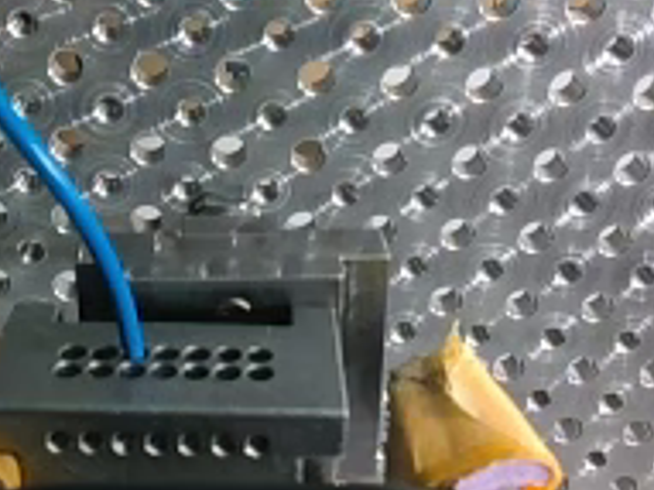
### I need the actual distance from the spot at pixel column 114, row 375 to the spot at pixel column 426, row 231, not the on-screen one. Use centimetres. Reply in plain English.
The estimated distance from the spot at pixel column 426, row 231 to the spot at pixel column 114, row 375 is 16.4 centimetres.

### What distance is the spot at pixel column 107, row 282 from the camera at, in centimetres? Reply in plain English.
The distance from the camera to the spot at pixel column 107, row 282 is 11.9 centimetres.

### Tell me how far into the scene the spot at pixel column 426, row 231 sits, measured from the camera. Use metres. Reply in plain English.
From the viewpoint of this photo, the spot at pixel column 426, row 231 is 0.272 metres away.

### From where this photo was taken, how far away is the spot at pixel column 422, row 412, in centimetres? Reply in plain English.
The distance from the camera to the spot at pixel column 422, row 412 is 12.3 centimetres.

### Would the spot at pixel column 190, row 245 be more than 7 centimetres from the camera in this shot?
Yes

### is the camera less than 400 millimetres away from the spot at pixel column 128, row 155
Yes

